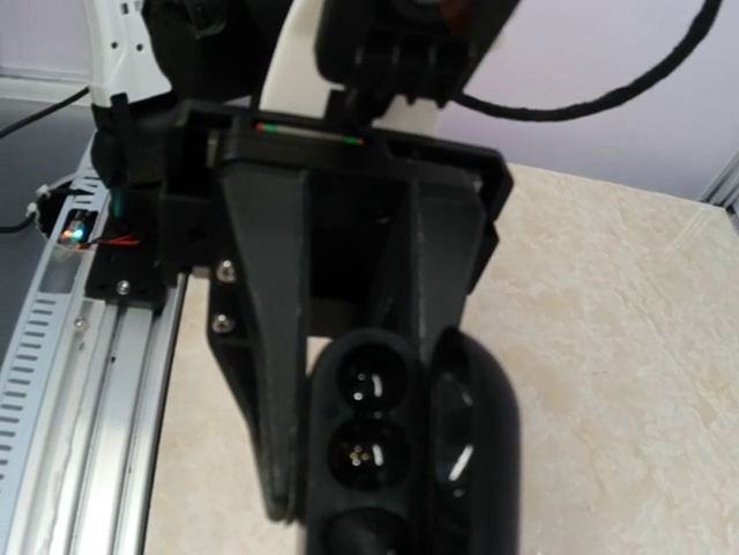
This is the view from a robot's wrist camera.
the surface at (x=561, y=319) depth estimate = 22.5 inches
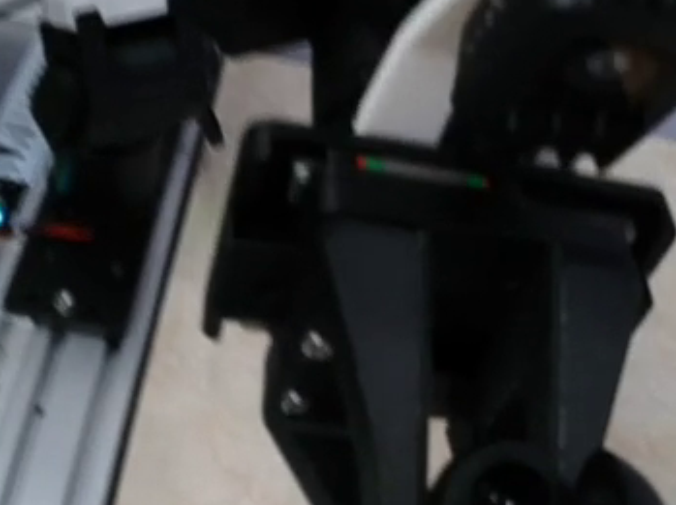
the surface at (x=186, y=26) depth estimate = 18.6 inches
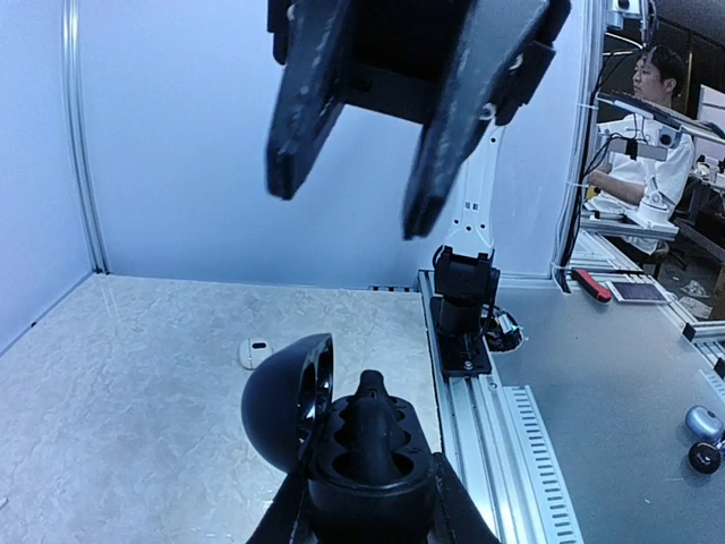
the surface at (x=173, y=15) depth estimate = 23.0 inches
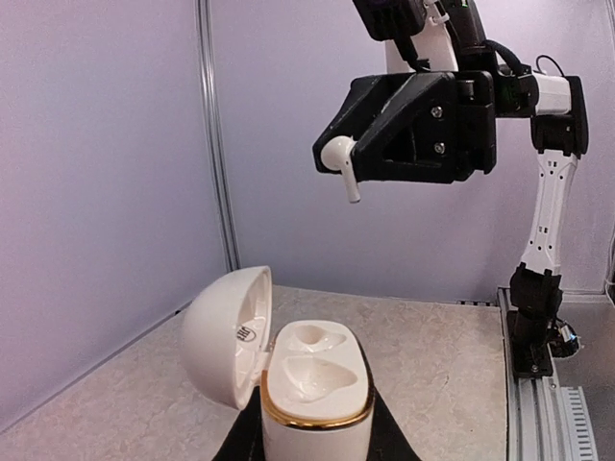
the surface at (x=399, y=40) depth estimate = 7.1 inches
